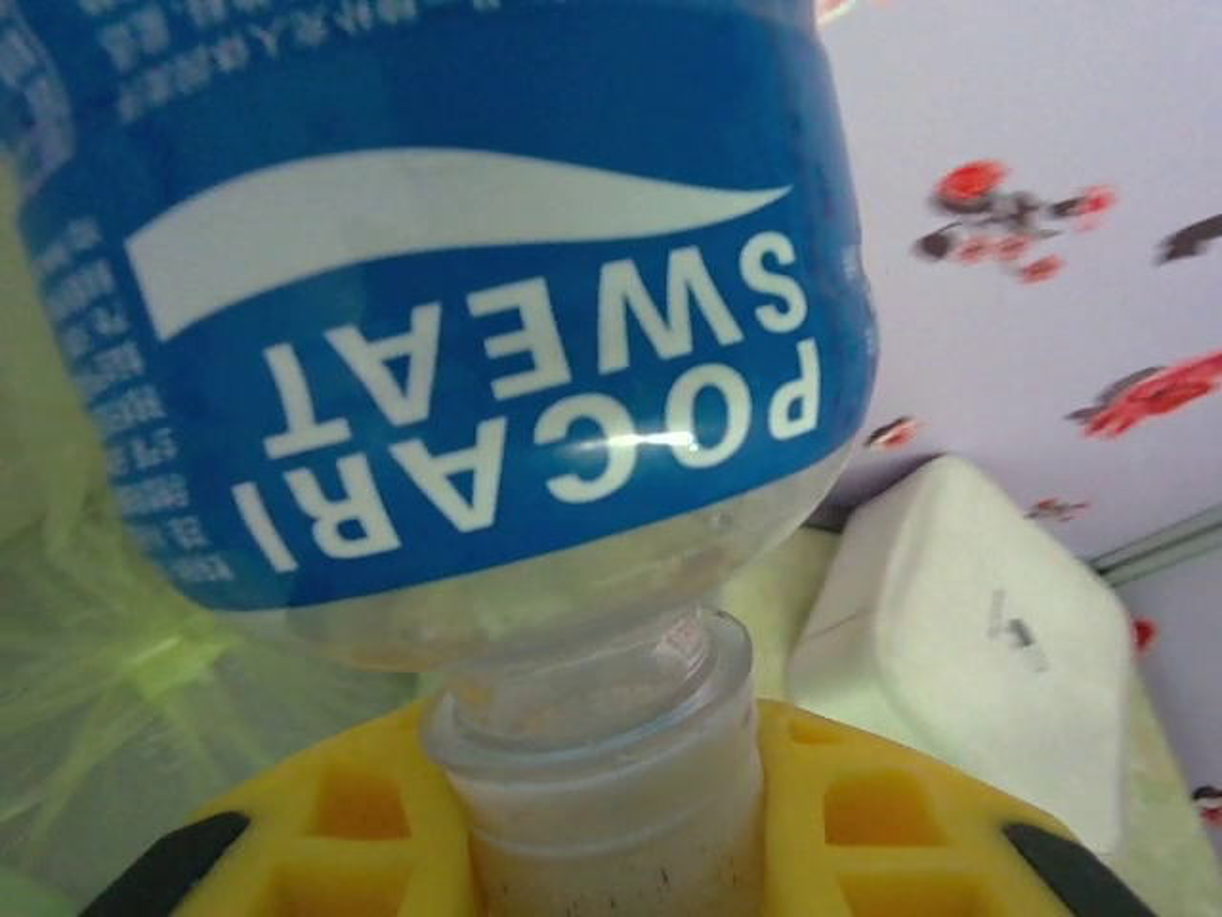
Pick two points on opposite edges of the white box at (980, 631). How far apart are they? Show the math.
Physical size: about 24.0 cm
Edges: (832, 558), (1125, 703)
Apparent size = sqrt((1125 - 832)^2 + (703 - 558)^2) = 327 px
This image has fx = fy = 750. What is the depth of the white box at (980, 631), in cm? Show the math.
Depth = focal length * physical size / apparent size = 750 * 24.0 / 327 = 55.0 cm
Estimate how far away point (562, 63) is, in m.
0.054
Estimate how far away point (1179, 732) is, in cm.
77.7
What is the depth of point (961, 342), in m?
0.507
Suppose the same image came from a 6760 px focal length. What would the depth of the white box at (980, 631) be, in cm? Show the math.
Depth = focal length * physical size / apparent size = 6760 * 24.0 / 327 = 496.1 cm
